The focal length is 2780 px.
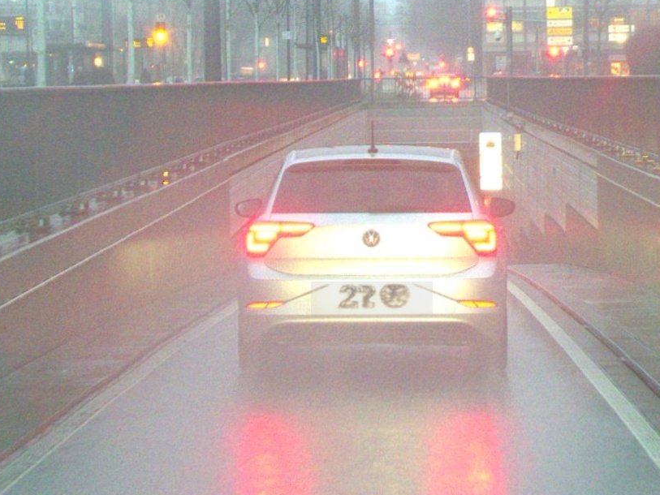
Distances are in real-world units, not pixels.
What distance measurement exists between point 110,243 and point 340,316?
4761 mm

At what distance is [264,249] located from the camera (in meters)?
16.5

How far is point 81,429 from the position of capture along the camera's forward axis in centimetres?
1358

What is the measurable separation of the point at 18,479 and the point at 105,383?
15.9ft

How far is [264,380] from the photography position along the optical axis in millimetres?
16477

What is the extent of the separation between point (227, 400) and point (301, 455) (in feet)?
1.80

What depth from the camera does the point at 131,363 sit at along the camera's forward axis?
53.9ft

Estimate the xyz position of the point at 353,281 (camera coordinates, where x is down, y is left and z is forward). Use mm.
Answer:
(197, -138, 16453)

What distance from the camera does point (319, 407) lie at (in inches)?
650

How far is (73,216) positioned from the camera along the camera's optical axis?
19719 mm

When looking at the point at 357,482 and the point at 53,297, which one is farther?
the point at 53,297

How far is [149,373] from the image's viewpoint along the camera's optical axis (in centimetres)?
1712

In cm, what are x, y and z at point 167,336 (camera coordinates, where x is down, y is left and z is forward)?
(52, 96, 1656)

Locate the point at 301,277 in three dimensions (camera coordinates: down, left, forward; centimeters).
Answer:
(18, 17, 1643)

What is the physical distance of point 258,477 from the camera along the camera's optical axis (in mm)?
16369

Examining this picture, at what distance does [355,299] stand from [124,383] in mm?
1432

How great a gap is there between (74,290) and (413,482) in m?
3.39

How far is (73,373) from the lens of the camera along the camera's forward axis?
1651 cm

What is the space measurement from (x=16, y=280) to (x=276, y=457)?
184cm
